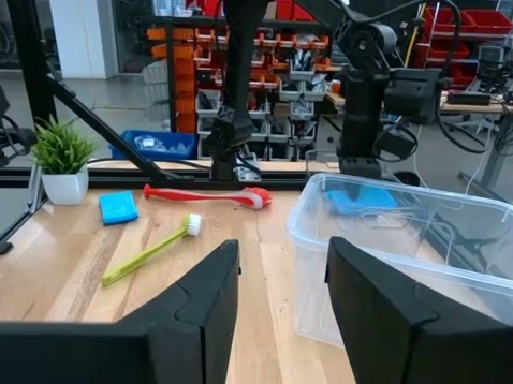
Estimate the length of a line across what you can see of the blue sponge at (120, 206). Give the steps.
Physical size ≈ 5.9 cm
Opposite edges: (101, 210), (134, 204)
Size in pixels = √((134 - 101)² + (210 - 204)²) = 34 px
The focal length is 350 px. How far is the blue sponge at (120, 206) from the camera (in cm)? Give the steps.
Distance = focal length × physical size / size in pixels = 350 × 5.9 / 34 = 60.7 cm
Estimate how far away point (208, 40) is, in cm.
241.2
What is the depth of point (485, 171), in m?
2.833
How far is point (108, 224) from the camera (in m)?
0.627
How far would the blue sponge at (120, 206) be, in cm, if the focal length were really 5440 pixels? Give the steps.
Distance = focal length × physical size / size in pixels = 5440 × 5.9 / 34 = 944.0 cm
